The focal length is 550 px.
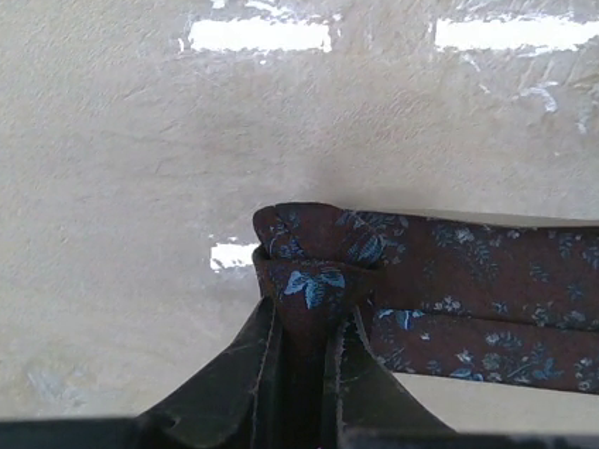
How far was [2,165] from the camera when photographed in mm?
214

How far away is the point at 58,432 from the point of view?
1.34 inches

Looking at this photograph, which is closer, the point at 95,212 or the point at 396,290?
the point at 396,290

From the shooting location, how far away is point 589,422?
0.630 feet

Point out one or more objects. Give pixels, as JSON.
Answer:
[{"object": "tie", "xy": [558, 305]}]

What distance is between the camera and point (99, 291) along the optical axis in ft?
0.72

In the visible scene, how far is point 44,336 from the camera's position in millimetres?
229

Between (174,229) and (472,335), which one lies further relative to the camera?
(174,229)

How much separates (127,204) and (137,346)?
0.188 feet

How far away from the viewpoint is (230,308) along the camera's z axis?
210 mm

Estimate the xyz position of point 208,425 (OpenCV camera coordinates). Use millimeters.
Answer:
(-12, 26, 72)

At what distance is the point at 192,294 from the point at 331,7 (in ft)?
0.37

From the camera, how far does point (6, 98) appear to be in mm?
207

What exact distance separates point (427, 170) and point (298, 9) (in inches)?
2.66

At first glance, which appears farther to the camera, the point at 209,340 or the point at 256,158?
the point at 209,340

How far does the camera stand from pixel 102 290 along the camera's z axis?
0.717 ft

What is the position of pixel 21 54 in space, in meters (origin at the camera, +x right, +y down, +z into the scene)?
(-0.098, -0.061, 0.202)

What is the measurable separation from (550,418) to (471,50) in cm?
13.4
